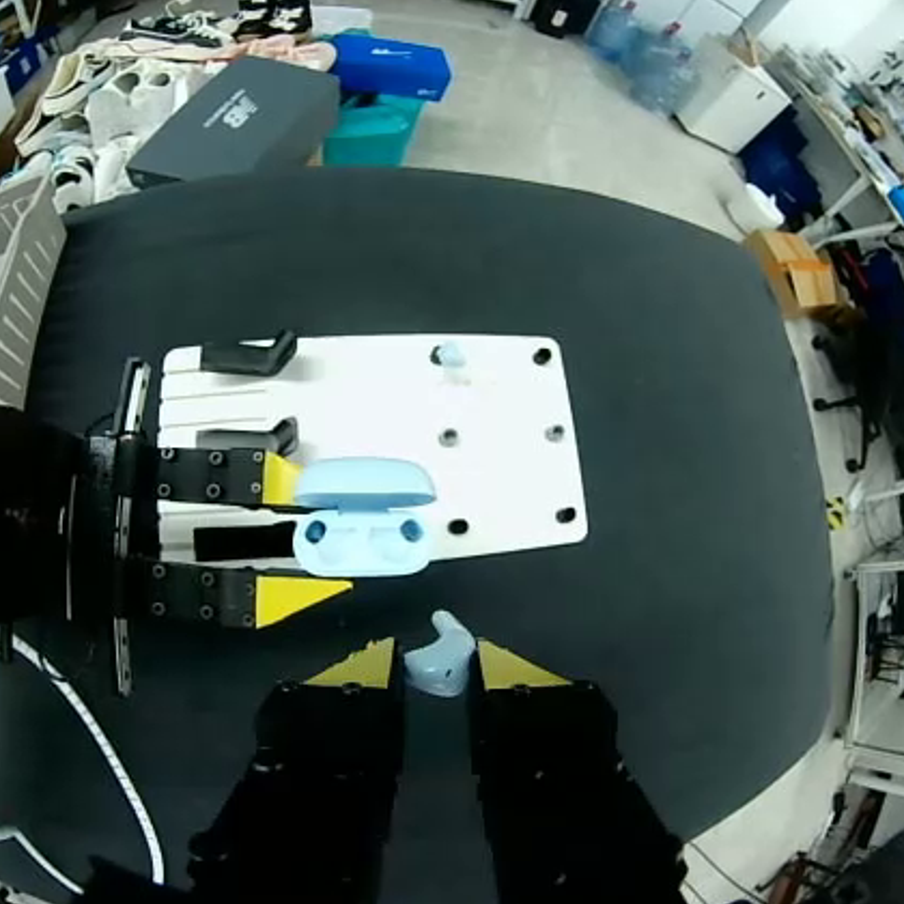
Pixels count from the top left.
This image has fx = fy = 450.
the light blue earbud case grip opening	0.040 m
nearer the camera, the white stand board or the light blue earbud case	The light blue earbud case
